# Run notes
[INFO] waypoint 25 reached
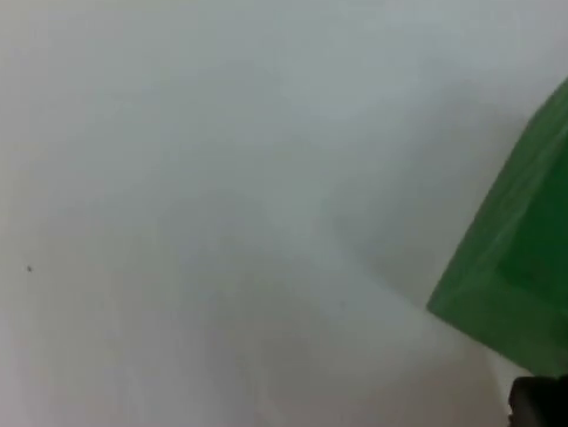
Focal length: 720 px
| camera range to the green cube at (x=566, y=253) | 0.10 metres. |
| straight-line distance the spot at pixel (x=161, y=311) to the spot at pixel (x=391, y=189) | 0.06 metres. |
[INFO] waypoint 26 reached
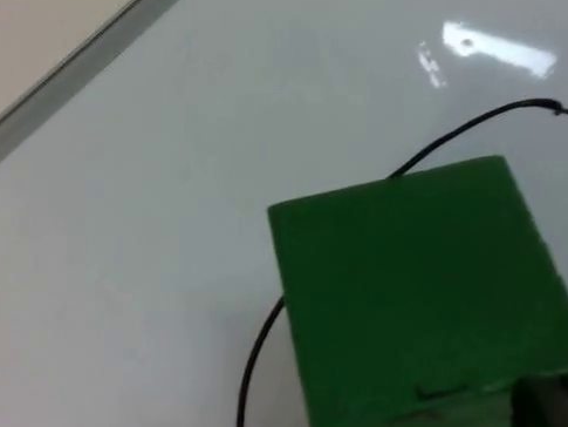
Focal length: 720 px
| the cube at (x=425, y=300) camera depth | 0.13 metres. |
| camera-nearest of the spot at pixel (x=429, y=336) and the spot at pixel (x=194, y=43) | The spot at pixel (x=429, y=336). |
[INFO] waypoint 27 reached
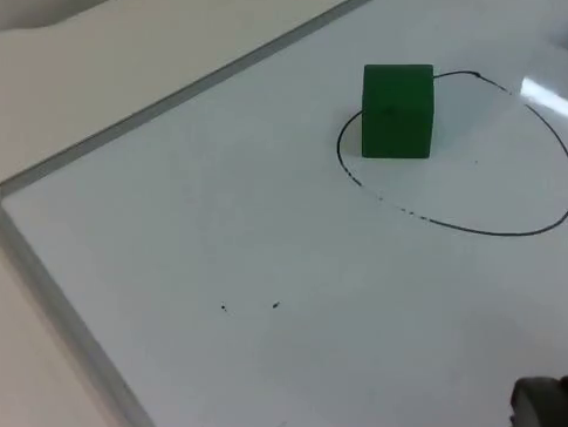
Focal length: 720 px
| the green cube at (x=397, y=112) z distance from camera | 0.51 metres. |
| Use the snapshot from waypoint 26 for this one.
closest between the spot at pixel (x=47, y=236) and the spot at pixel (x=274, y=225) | The spot at pixel (x=274, y=225). |
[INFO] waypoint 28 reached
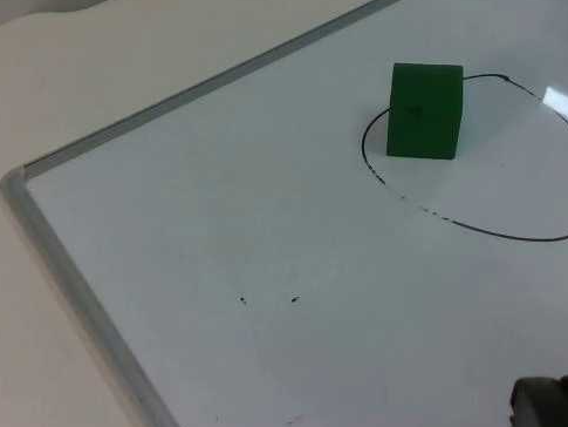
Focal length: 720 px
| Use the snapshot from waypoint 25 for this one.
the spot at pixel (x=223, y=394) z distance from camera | 0.15 metres. |
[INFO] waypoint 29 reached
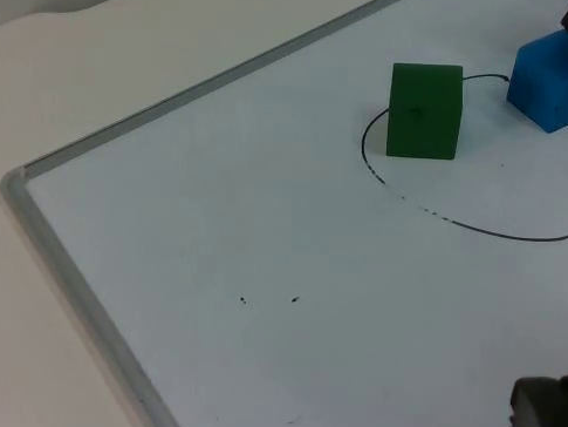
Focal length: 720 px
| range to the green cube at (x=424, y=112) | 0.51 metres. |
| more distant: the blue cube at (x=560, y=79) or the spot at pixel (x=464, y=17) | The spot at pixel (x=464, y=17). |
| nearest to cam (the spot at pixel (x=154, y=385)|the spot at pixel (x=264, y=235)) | The spot at pixel (x=154, y=385). |
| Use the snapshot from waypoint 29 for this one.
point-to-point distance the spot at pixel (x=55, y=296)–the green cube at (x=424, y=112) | 0.28 metres. |
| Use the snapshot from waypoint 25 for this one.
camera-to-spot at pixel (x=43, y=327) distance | 0.15 metres. |
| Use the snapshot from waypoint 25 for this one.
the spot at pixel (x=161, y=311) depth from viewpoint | 0.15 metres. |
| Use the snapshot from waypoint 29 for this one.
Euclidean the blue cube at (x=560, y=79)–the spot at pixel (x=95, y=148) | 0.35 metres. |
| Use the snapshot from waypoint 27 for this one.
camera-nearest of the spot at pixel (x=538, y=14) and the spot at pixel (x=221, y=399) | The spot at pixel (x=221, y=399). |
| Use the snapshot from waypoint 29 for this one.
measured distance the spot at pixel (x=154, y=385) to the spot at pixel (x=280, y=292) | 0.10 metres. |
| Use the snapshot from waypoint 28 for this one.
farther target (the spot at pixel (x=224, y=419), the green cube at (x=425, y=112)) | The green cube at (x=425, y=112). |
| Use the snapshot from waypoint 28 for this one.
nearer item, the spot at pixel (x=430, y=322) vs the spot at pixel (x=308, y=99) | The spot at pixel (x=430, y=322). |
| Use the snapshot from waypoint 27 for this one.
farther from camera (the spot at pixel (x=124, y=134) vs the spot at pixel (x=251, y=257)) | The spot at pixel (x=124, y=134). |
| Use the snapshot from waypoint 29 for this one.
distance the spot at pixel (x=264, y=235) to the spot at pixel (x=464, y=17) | 0.30 metres. |
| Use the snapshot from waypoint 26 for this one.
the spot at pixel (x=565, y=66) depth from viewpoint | 0.24 metres. |
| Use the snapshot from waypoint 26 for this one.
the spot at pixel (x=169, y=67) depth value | 0.26 metres. |
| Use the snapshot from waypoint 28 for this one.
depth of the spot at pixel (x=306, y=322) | 0.45 metres. |
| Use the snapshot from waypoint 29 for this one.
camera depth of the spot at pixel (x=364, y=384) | 0.42 metres. |
